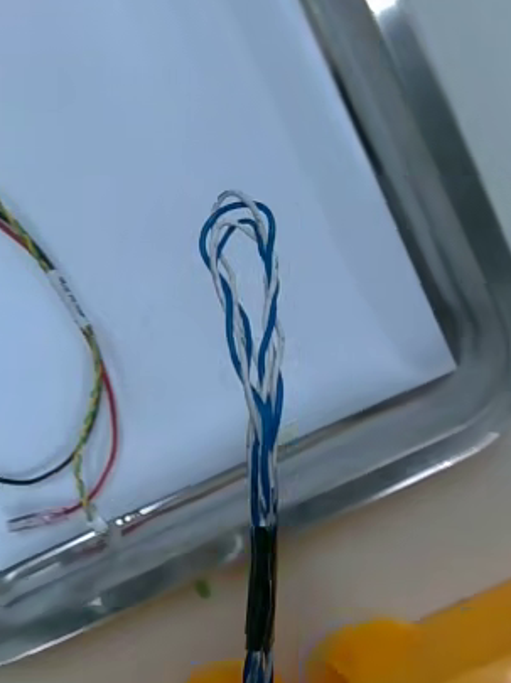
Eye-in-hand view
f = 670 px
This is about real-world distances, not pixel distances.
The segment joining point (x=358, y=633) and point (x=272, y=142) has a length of 19.5 cm.
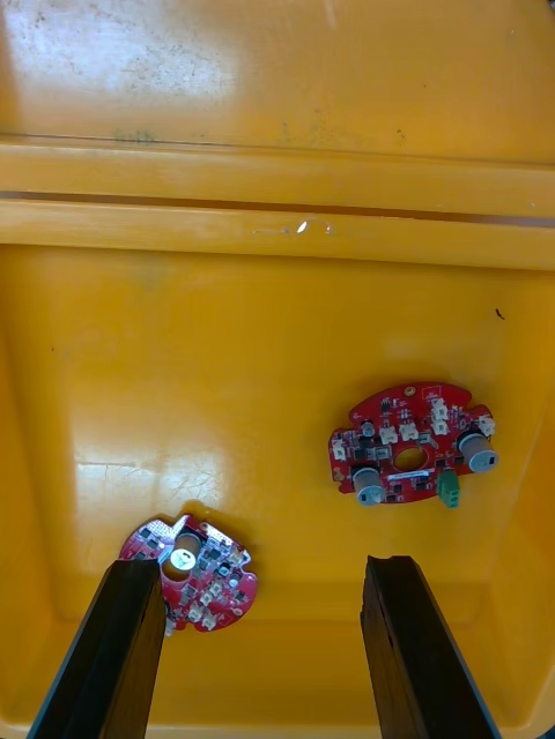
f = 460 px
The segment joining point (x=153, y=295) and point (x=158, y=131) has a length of 7.6 cm.
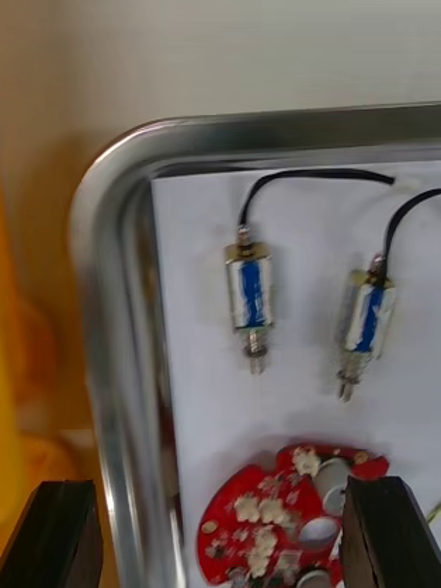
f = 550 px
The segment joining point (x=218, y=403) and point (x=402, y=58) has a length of 15.0 cm.
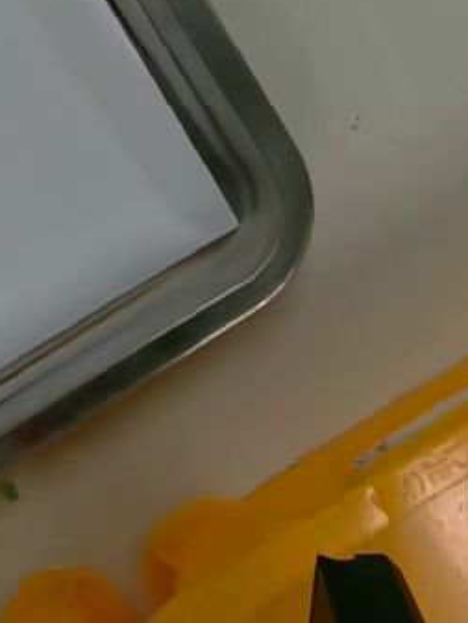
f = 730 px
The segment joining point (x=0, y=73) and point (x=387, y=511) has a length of 19.2 cm.
